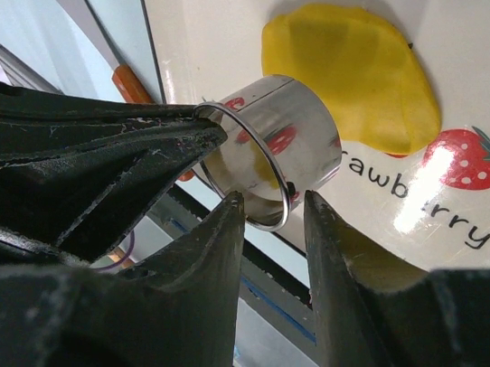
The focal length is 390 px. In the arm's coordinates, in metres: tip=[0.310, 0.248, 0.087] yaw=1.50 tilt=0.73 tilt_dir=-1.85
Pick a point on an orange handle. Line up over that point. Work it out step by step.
Orange handle: at (132, 90)
Spot straight below the gripper: (364, 116)
Offset right in the image ≈ -0.222 m
Offset up in the image ≈ -0.080 m (measured in the arm's xy plane; from this camera angle, the point appears above the landing spot)
Image right, in the arm's axes = (cos(yaw), sin(yaw)) = (cos(1.50), sin(1.50)) = (0.071, 0.997)
Image up, in the arm's axes = (-sin(yaw), cos(yaw)) = (-0.997, 0.071)
Move = offset right × image right + offset up × image up = -0.222 × (0.071, 0.997) + (-0.080) × (-0.997, 0.071) = (0.064, -0.227) m
Target = tip + move = (0.310, 0.248) + (0.064, -0.227) = (0.374, 0.021) m
Distance to move = √(0.064² + (-0.227)²) = 0.236 m
Already lined up (within 0.02 m)? 0.236 ≥ 0.02, so no
